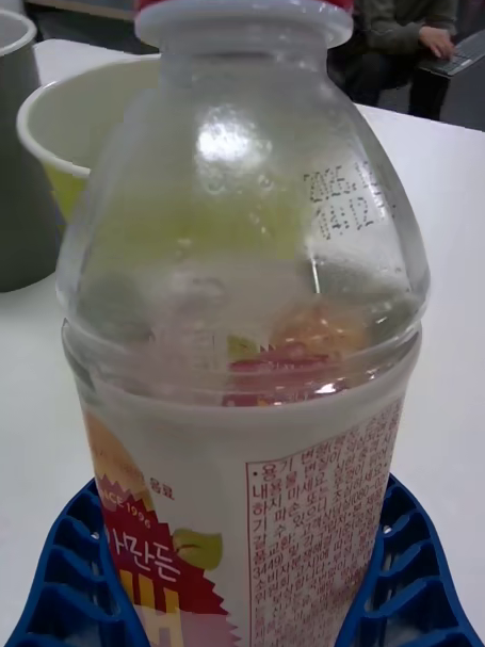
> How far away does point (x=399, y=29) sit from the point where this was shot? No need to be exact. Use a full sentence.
The image puts point (x=399, y=29) at a depth of 1742 millimetres.
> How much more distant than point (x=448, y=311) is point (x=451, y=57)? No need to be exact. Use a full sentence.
The depth of point (x=451, y=57) exceeds that of point (x=448, y=311) by 1245 millimetres.
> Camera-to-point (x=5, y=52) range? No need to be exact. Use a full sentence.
From the look of it, point (x=5, y=52) is 331 millimetres from the camera.
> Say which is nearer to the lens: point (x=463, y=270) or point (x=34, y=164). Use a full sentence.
Of point (x=463, y=270) and point (x=34, y=164), the shallower in depth is point (x=34, y=164).
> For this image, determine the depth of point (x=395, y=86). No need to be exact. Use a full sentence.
The depth at point (x=395, y=86) is 1855 millimetres.
